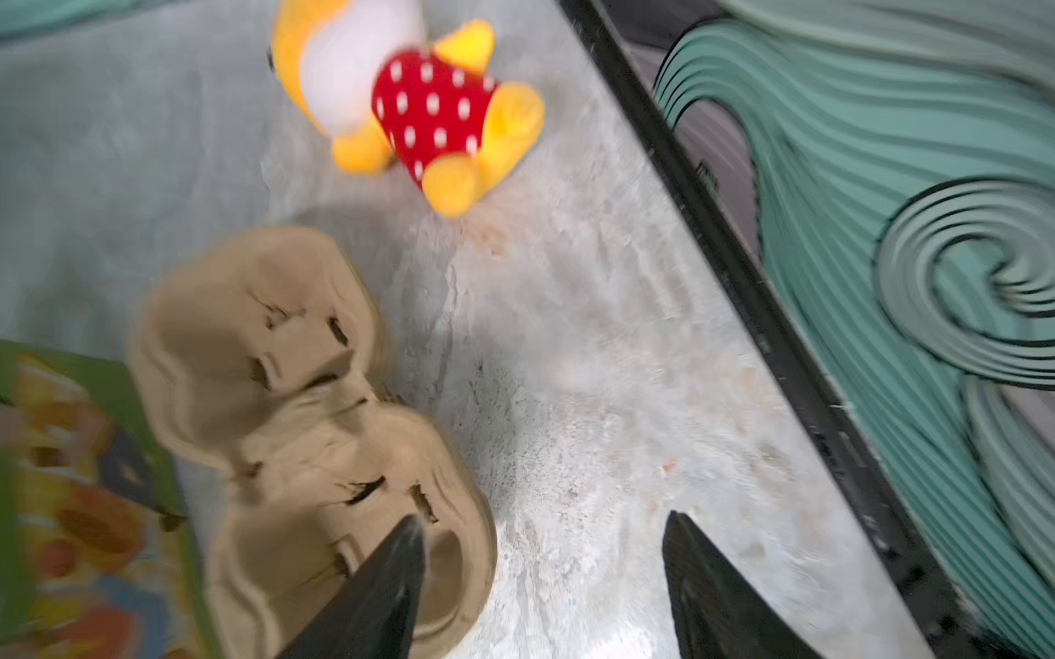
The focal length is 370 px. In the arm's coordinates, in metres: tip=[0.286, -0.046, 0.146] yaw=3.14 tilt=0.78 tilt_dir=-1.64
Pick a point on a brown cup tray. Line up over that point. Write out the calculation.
Brown cup tray: at (297, 400)
Spot straight below the gripper: (525, 488)
Gap right in the picture ≈ -0.110 m
Gap up in the picture ≈ 0.043 m
Picture right, in the arm's axes = (cos(yaw), sin(yaw)) = (cos(3.14), sin(3.14)) = (-1.000, 0.002)
Picture up, in the arm's axes = (-sin(yaw), cos(yaw)) = (-0.002, -1.000)
Move = gap right × picture right + gap up × picture up = -0.110 × (-1.000, 0.002) + 0.043 × (-0.002, -1.000) = (0.110, -0.043) m
Target = tip + move = (0.286, -0.046) + (0.110, -0.043) = (0.396, -0.089) m
Length of the move = √(0.110² + (-0.043)²) = 0.118 m
Lined up to begin with (within 0.02 m)? 0.118 ≥ 0.02, so no
